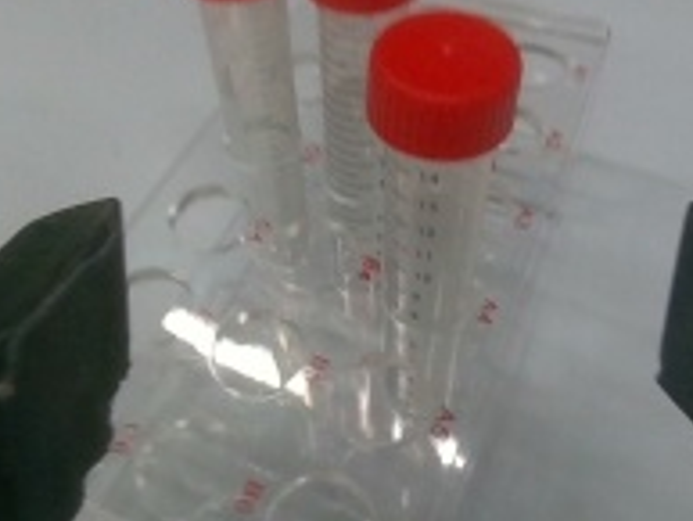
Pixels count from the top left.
### When you look at this photo, can you tell me which of the two, the spot at <188, 393> or the spot at <651, 156>, is positioned farther away from the camera that took it?
The spot at <651, 156>

### How much farther away does the spot at <540, 134> sit than the spot at <210, 483>?
6.6 cm

### camera distance: the spot at <116, 59> less than the spot at <439, 62>?
No

### Depth of the spot at <454, 37> from the viewer?
10.5 cm

